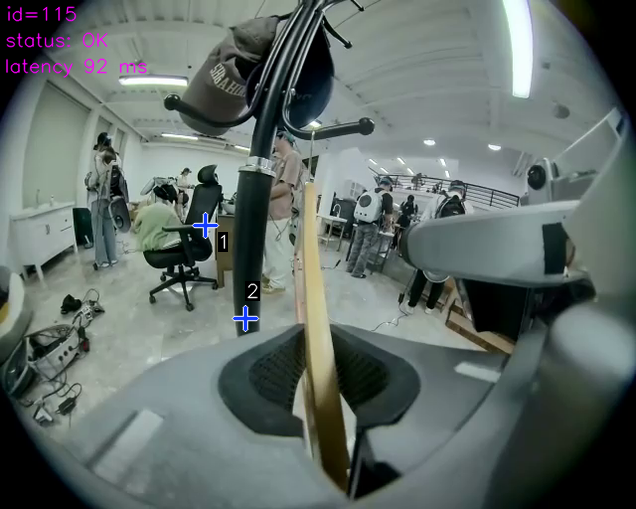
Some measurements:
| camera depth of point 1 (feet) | 3.7 |
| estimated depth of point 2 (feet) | 0.8 |
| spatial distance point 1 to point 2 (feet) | 4.2 |
